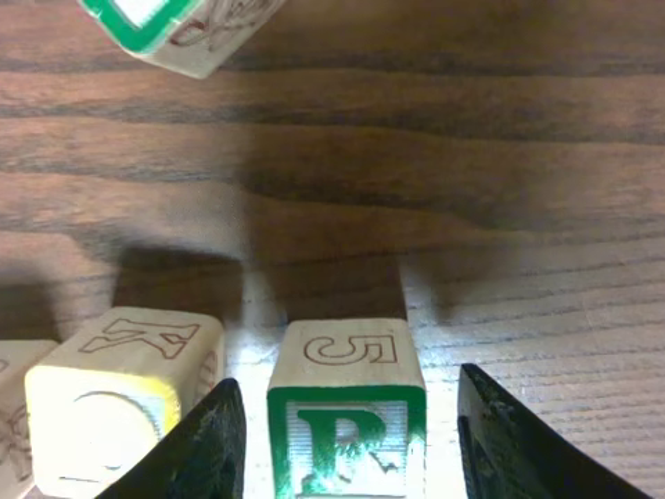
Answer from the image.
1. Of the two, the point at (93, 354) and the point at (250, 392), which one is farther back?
the point at (250, 392)
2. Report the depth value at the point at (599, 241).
~0.104m
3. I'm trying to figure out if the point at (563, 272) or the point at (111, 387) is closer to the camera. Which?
the point at (111, 387)
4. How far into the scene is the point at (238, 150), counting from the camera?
~0.103m
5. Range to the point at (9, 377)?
~0.100m
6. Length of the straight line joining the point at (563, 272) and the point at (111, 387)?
~0.101m
